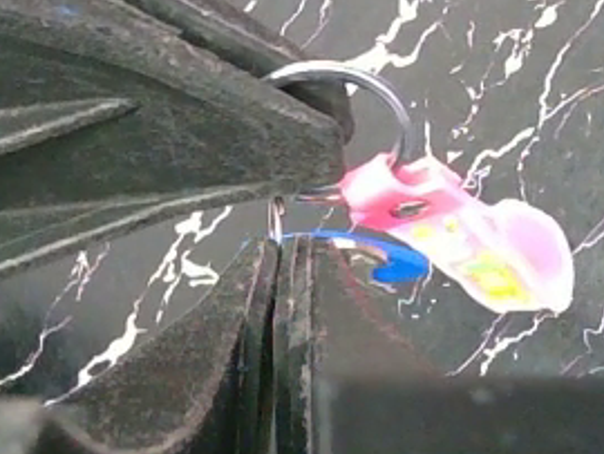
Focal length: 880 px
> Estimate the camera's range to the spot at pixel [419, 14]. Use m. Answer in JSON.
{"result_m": 0.361}
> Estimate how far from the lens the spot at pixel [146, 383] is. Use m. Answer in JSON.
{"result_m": 0.084}
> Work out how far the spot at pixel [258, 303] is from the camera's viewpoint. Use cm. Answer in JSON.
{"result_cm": 11.6}
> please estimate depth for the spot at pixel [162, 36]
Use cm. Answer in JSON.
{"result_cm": 12.3}
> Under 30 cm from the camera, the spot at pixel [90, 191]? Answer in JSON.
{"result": true}
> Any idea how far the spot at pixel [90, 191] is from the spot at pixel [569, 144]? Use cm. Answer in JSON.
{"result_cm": 21.7}
